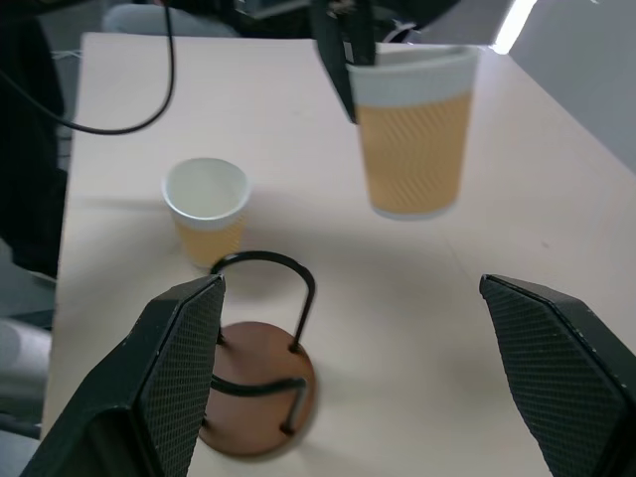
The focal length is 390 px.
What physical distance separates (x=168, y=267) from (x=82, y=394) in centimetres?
32.9

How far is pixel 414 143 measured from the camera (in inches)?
8.10

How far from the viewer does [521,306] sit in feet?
0.282

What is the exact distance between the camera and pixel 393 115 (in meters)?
0.198

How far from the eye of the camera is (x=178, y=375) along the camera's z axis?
71 mm

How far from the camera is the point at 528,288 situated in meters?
0.087

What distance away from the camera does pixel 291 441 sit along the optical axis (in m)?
0.292

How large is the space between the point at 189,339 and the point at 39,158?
93.3 cm

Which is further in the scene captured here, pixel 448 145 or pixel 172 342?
pixel 448 145

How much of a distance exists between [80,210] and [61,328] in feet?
0.427

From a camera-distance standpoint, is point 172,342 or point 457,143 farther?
point 457,143

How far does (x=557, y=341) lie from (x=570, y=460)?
0.81 inches

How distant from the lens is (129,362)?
64 millimetres

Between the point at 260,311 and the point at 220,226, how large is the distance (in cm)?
8.6

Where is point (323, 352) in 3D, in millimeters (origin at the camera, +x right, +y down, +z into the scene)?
(9, 97, 338)

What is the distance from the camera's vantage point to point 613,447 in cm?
6.2

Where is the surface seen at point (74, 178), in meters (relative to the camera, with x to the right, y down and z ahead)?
(-0.259, -0.066, 0.421)

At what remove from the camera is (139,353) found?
0.065m

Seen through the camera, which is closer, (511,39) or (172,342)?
(172,342)

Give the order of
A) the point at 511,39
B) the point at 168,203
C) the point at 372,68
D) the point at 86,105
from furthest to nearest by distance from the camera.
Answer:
the point at 511,39 > the point at 86,105 > the point at 168,203 > the point at 372,68

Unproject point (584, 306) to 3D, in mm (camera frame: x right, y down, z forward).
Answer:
(53, 13, 76)

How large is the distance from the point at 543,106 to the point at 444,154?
608mm

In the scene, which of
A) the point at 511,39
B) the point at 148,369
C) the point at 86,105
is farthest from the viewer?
the point at 511,39
